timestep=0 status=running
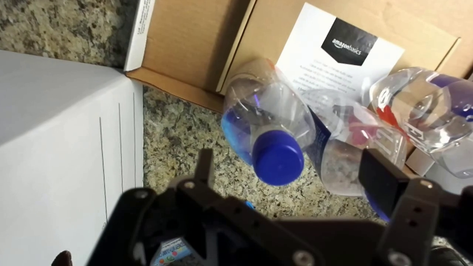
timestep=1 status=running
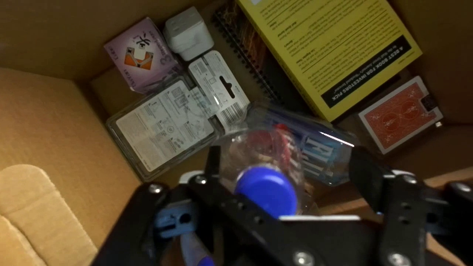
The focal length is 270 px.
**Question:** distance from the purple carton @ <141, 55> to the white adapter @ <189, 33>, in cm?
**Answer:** Just about 6.0 cm.

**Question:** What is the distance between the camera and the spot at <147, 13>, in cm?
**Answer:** I'd estimate 30.6 cm.

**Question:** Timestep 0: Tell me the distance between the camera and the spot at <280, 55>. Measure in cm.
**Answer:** Close to 30.6 cm.

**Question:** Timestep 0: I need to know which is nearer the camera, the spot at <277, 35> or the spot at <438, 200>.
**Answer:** It's the spot at <438, 200>.

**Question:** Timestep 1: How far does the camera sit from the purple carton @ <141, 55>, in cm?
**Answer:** Close to 31.0 cm.

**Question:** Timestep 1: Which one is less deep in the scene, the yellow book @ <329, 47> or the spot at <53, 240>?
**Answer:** The spot at <53, 240>, I think.

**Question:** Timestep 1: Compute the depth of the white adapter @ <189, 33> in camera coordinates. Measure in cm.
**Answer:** Depth: 31.3 cm.

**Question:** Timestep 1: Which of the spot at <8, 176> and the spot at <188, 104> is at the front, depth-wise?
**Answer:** The spot at <8, 176>.

